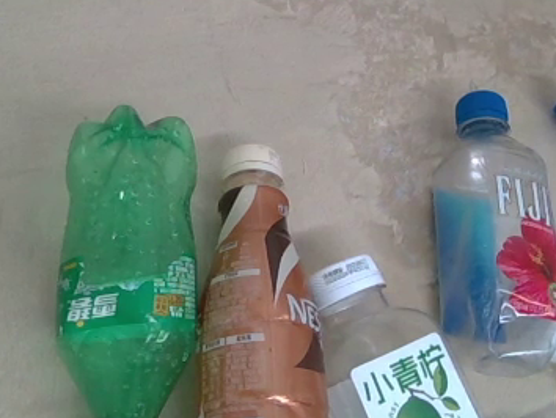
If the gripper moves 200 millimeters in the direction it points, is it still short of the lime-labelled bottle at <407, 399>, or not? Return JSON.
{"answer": false}

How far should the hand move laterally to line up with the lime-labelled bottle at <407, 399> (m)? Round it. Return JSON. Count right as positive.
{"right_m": 0.07}

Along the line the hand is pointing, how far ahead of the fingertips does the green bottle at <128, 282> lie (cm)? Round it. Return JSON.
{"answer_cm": 13}

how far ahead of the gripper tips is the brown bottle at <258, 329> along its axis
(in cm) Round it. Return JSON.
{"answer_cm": 13}

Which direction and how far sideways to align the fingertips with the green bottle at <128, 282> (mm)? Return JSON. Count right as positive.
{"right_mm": -53}

